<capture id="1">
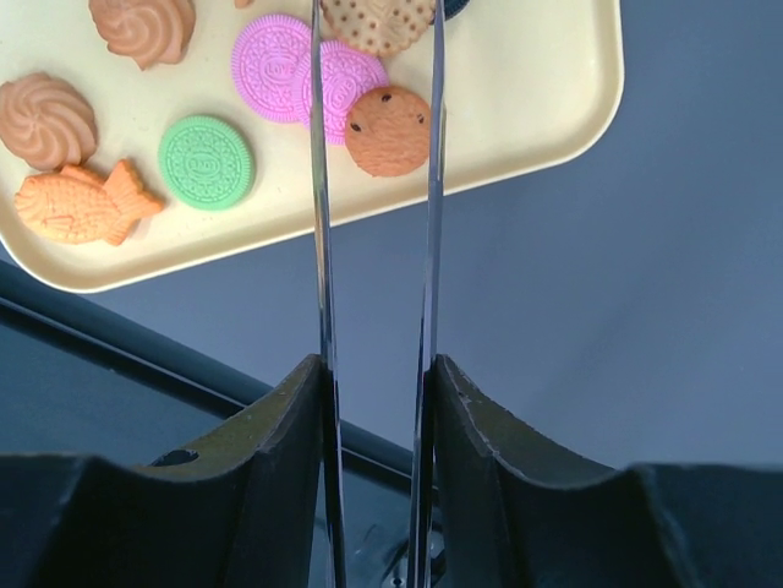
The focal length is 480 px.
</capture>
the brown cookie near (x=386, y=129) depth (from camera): 9 inches
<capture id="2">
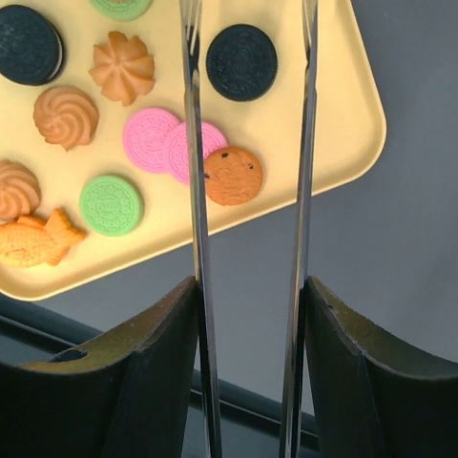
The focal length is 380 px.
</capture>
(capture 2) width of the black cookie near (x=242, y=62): 2 inches
